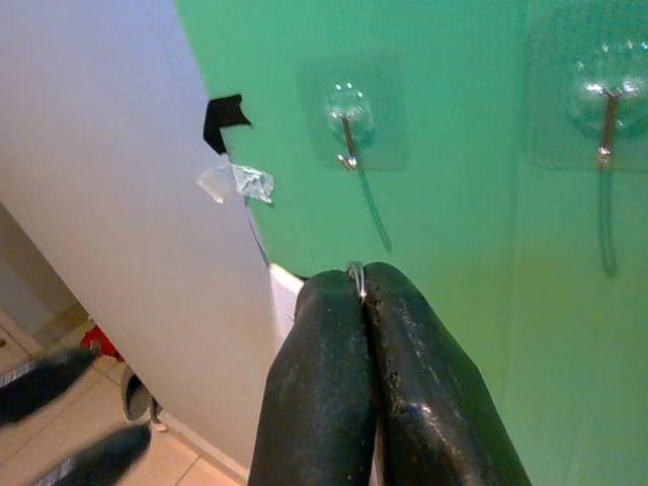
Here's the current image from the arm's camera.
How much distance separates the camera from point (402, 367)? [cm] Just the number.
6.2
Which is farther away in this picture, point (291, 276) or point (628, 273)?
point (291, 276)
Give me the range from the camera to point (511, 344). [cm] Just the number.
18.6
